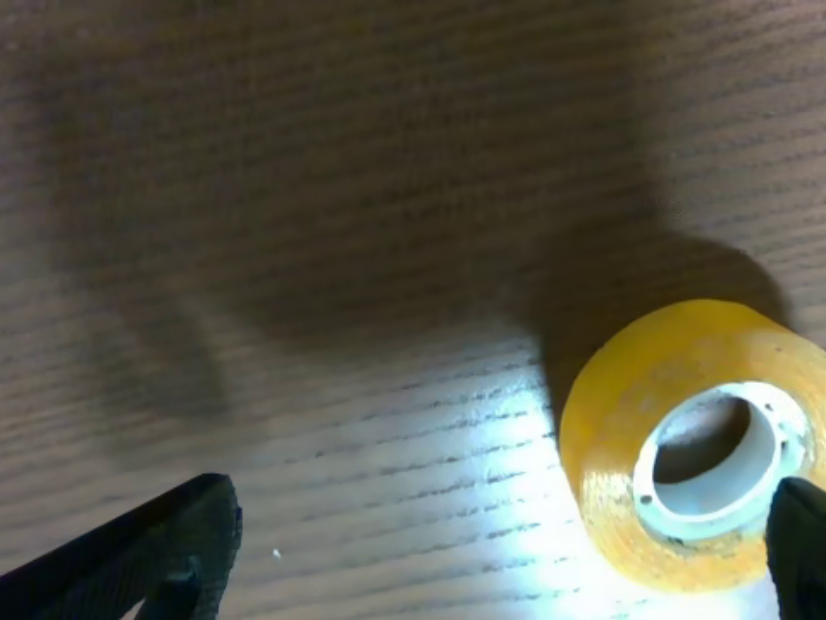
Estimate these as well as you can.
forward distance from the fingertips along the gripper's pointing direction to the tape roll at (x=716, y=438): 0.03 metres
lateral gap from the gripper to the tape roll at (x=716, y=438): 0.05 metres to the right
